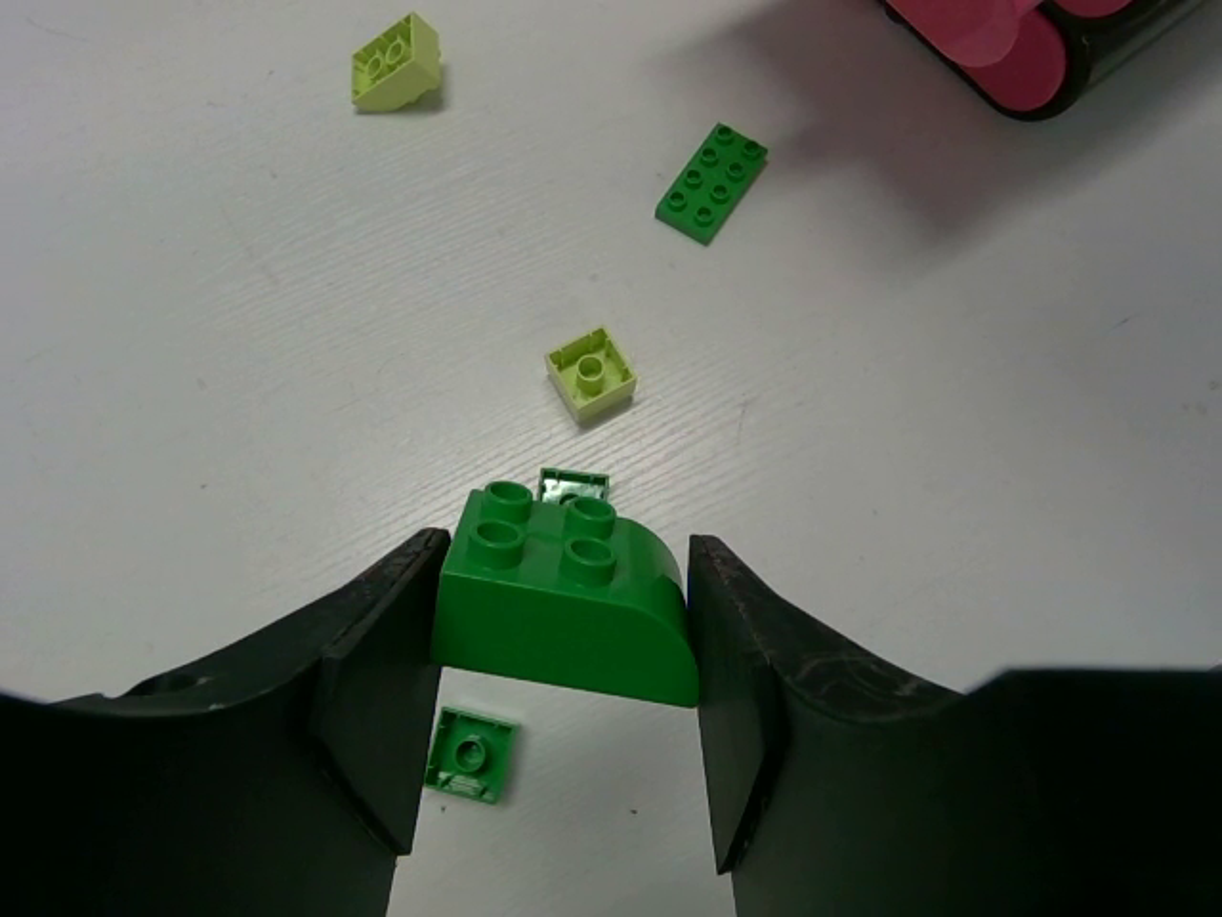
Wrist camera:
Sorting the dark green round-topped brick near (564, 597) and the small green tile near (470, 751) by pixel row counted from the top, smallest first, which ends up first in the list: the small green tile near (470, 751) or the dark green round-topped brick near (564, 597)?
the dark green round-topped brick
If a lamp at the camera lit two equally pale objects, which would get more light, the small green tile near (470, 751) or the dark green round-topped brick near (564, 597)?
the dark green round-topped brick
